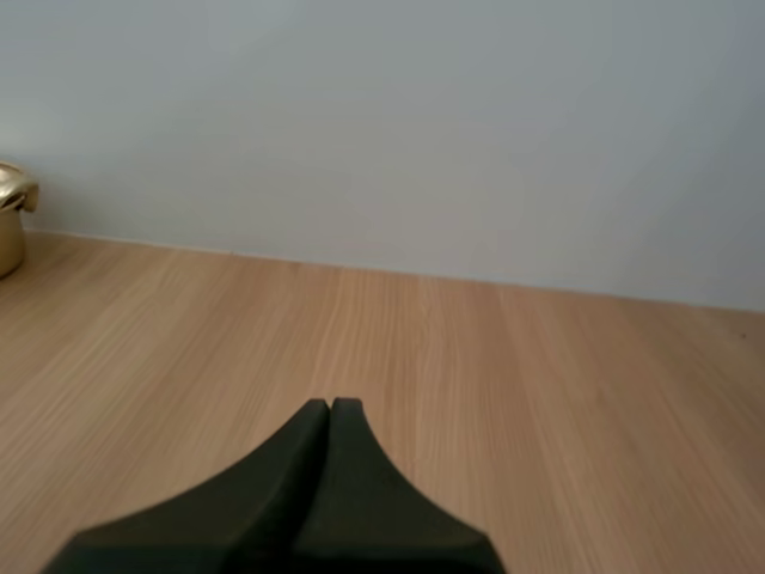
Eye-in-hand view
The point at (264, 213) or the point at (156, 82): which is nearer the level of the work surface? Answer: point at (264, 213)
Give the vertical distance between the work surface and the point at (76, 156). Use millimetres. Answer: 89
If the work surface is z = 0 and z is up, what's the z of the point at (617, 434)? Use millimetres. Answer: 0
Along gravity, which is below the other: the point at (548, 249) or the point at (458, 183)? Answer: point at (548, 249)
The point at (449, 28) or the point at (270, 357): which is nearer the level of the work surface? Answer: point at (270, 357)
